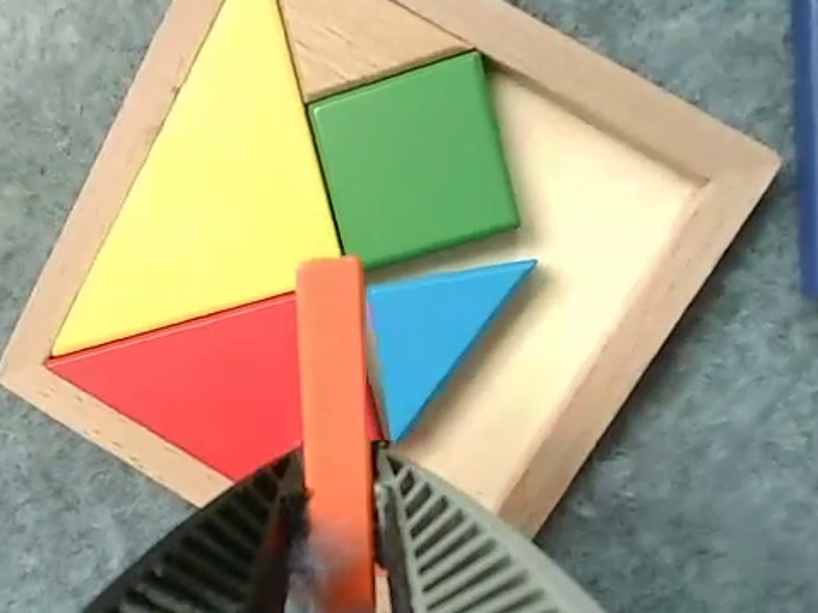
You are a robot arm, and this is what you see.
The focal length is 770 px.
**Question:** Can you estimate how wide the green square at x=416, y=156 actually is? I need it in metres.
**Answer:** around 0.036 m

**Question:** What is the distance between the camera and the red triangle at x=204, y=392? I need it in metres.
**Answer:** around 0.166 m

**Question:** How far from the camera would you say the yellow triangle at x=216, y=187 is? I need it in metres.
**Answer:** around 0.160 m

